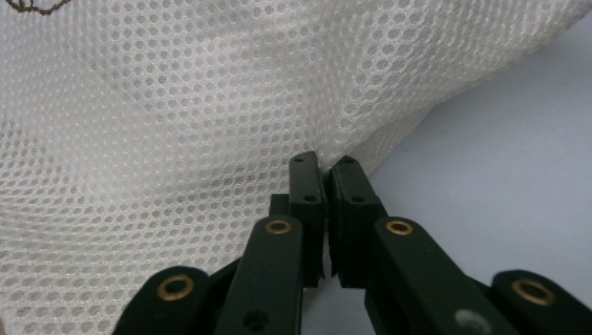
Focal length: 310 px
Q: Guess how far the spot at pixel (254, 260) is from the lens. (Unit: cm)
A: 6.2
Q: Guess how far the spot at pixel (494, 170) is from the lens. (Unit: cm)
A: 16.2
Q: Guess how far the spot at pixel (32, 218) is from the lens. (Unit: cm)
A: 15.5
Q: Guess how far the spot at pixel (88, 114) is from the lens. (Unit: cm)
A: 16.6
Q: Guess how far the spot at pixel (74, 186) is from the lens. (Unit: cm)
A: 16.7
